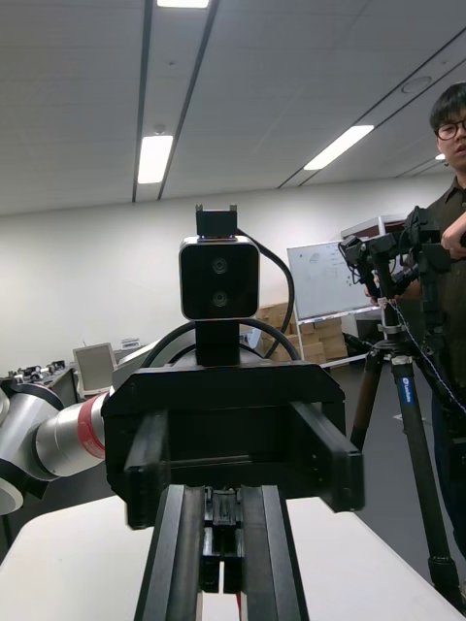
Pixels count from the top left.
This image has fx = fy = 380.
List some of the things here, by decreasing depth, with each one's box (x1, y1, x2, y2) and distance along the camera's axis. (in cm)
- brown cardboard box: [314, 317, 342, 331], 495.9 cm
- brown cardboard box: [321, 334, 348, 359], 493.7 cm
- brown cardboard box: [316, 328, 343, 341], 492.8 cm
- brown cardboard box: [300, 322, 315, 335], 489.4 cm
- whiteboard: [287, 242, 370, 320], 481.6 cm
- black camera tripod: [350, 253, 464, 613], 76.2 cm

